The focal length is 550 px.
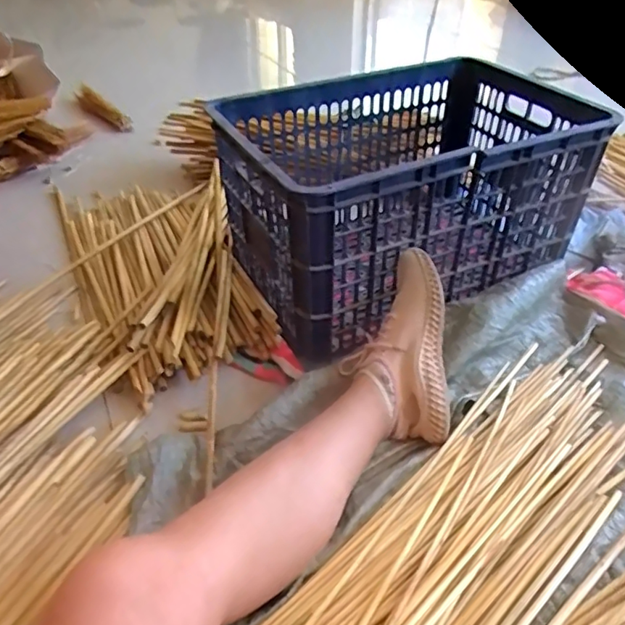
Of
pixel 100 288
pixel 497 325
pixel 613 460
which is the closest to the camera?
pixel 613 460

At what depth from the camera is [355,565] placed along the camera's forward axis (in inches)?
21.31

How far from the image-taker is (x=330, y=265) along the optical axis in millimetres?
666

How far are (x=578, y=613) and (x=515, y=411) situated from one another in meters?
0.25

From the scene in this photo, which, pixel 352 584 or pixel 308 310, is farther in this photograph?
pixel 308 310

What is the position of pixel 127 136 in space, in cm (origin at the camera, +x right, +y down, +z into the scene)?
(-48.8, -46.4, 146.4)

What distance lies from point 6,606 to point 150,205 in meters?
0.77

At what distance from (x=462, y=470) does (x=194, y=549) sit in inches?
12.33

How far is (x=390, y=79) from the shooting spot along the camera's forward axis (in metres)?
0.91

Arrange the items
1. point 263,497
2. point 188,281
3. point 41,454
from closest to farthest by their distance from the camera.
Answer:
point 263,497, point 41,454, point 188,281

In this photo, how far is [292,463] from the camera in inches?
21.95

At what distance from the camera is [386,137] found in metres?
0.98

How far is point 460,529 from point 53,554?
41.6 cm

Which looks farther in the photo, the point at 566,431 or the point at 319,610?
the point at 566,431

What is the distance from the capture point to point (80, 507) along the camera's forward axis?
614mm

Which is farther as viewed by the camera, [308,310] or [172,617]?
[308,310]

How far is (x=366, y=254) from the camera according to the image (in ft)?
2.26

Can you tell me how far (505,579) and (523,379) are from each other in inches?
11.58

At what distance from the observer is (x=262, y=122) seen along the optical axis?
0.87m

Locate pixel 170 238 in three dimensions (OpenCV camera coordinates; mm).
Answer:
(-277, -145, 1079)

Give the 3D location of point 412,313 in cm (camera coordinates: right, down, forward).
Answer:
(12.0, 0.1, 66.6)

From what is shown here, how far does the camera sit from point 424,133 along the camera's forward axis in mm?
1009

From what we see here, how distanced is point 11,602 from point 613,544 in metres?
0.58
